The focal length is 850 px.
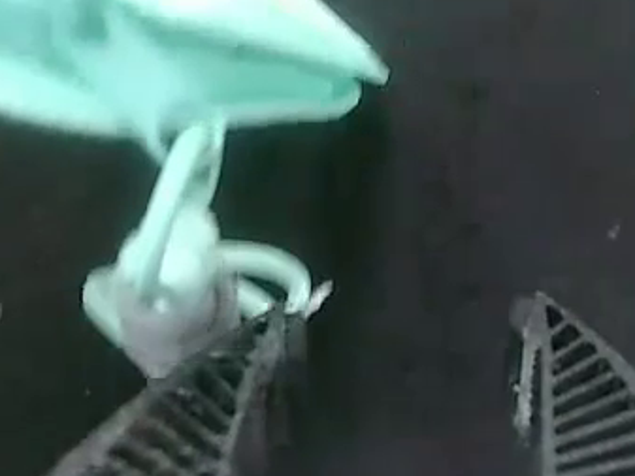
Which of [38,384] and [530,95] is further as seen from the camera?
[530,95]

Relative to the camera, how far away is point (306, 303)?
232 millimetres

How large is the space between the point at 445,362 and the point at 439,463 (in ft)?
0.090

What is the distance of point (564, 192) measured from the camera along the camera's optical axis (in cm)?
26.3

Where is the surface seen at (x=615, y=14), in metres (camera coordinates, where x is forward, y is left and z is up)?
(0.298, -0.106, 0.080)

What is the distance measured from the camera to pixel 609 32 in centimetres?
29.4

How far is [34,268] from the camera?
0.742 feet

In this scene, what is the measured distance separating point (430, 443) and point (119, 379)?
0.081 m

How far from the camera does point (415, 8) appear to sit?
0.285m

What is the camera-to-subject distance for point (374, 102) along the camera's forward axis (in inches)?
10.47

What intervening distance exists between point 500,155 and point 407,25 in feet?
0.180

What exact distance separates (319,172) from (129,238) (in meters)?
0.058

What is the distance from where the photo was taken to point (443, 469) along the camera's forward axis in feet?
0.725

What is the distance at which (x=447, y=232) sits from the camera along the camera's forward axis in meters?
0.251

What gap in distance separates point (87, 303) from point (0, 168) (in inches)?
1.84

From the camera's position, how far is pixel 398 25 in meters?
0.281

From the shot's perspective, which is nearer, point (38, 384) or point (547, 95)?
point (38, 384)

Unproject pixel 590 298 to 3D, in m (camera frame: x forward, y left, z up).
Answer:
(0.249, -0.081, -0.018)

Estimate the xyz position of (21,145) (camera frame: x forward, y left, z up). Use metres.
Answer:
(0.240, 0.081, 0.025)

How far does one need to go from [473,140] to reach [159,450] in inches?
7.31
